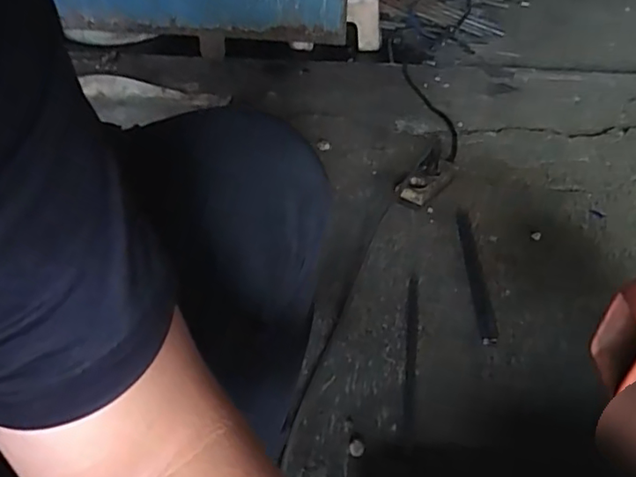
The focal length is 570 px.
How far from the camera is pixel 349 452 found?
70.8 centimetres

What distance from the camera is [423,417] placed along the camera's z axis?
29.14 inches

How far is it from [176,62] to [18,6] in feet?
5.161

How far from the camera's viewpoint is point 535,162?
118.9 cm

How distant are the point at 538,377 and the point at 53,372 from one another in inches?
27.83

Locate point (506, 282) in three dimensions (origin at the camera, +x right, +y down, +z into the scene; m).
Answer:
(0.305, 0.072, 0.925)

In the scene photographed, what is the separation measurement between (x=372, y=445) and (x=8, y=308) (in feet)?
1.973

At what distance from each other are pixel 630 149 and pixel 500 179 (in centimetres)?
31.2

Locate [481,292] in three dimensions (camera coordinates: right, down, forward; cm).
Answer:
(26.1, 8.6, 91.3)

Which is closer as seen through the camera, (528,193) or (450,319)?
(450,319)

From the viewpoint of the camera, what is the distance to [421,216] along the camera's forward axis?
3.452ft

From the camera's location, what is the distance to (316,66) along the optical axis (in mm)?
1615

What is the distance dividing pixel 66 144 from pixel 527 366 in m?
0.733

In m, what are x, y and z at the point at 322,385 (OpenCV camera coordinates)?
(0.007, 0.203, 0.794)

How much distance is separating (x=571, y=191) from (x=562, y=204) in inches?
2.01

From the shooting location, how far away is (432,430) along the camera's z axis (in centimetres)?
72.4

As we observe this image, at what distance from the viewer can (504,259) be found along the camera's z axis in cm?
97.1

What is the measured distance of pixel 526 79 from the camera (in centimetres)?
148.5

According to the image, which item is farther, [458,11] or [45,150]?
[458,11]

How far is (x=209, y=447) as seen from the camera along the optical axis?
255 millimetres

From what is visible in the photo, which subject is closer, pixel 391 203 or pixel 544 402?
pixel 544 402

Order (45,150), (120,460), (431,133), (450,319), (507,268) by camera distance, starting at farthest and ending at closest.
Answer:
1. (431,133)
2. (507,268)
3. (450,319)
4. (120,460)
5. (45,150)

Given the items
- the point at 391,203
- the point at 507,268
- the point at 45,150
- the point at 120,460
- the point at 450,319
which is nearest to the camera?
the point at 45,150
